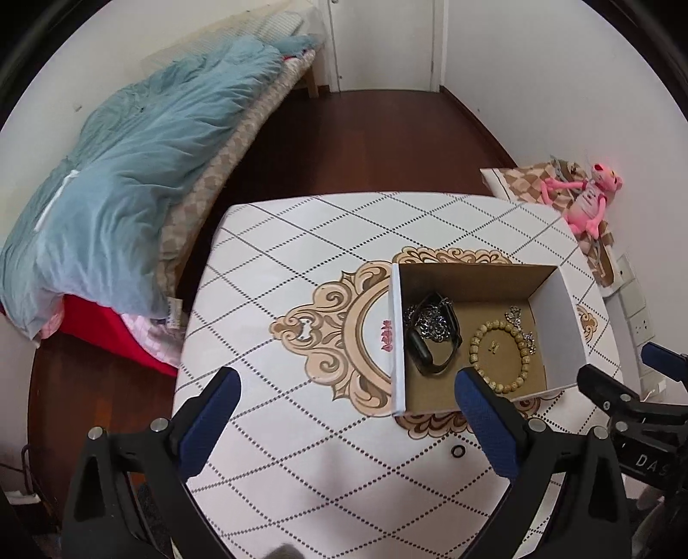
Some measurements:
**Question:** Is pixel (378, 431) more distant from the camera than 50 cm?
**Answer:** no

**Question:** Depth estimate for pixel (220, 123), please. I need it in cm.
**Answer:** approx. 47.0 cm

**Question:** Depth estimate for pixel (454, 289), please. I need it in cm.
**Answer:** approx. 24.8 cm

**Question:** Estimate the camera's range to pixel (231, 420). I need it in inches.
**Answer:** approx. 8.9 in

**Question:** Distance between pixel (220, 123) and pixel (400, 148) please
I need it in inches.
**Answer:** approx. 39.5 in

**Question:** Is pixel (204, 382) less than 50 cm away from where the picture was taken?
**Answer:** yes

